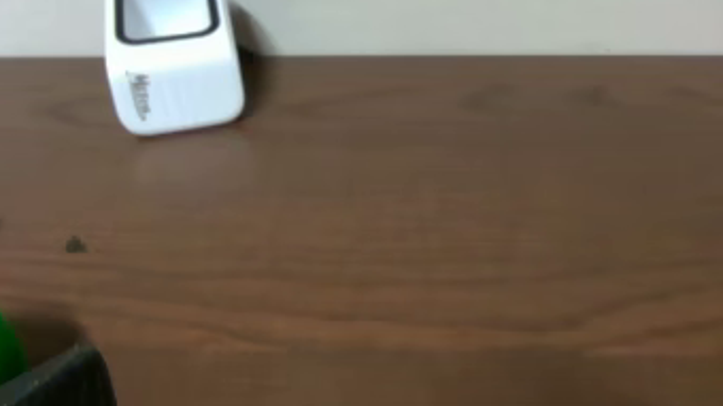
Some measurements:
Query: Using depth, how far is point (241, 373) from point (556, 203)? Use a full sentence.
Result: The vector from point (241, 373) to point (556, 203) has a length of 204 mm.
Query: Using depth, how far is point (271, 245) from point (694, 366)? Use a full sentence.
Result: The vector from point (271, 245) to point (694, 366) has a length of 229 mm.
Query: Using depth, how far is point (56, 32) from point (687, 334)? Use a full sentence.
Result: The vector from point (56, 32) to point (687, 334) has a length of 580 mm.
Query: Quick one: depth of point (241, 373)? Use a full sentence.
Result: The z-distance from the camera to point (241, 373) is 326 mm.
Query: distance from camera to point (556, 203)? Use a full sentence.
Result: Looking through the camera, point (556, 203) is about 408 mm away.
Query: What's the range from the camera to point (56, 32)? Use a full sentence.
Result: Measured from the camera, point (56, 32) is 645 mm away.
